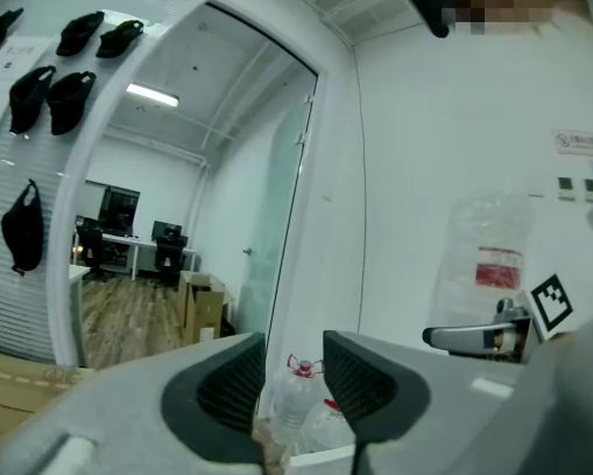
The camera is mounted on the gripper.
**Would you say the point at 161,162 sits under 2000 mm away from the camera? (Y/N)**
N

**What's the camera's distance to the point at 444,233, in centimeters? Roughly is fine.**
60 cm

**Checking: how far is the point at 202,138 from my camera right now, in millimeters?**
3298 mm

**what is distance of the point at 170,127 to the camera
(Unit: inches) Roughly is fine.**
113 in

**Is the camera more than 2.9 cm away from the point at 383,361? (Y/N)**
Y

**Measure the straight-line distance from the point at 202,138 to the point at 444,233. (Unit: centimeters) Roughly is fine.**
434 cm

